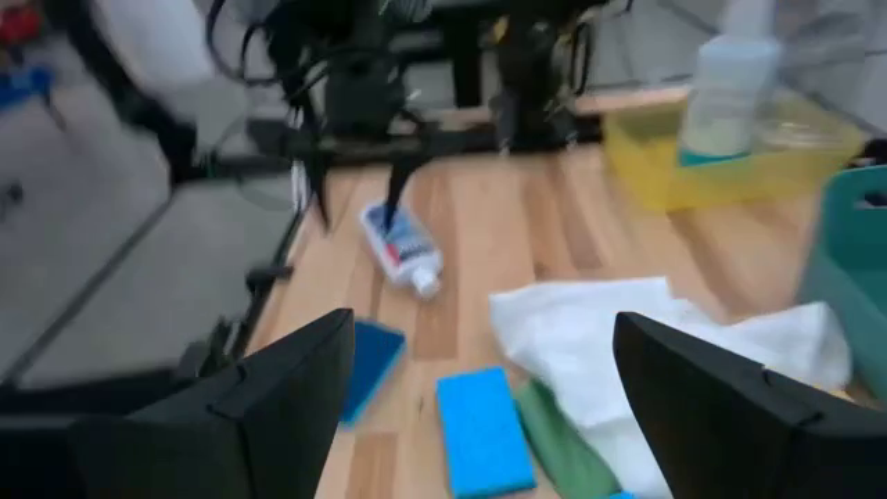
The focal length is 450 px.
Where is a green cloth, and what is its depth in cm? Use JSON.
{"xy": [577, 470], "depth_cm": 34.6}
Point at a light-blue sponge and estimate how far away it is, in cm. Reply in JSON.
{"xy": [488, 452], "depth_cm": 35.2}
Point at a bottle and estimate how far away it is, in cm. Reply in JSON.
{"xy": [738, 63], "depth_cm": 52.2}
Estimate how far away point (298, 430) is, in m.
0.08
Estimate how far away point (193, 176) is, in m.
0.79
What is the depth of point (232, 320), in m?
0.50
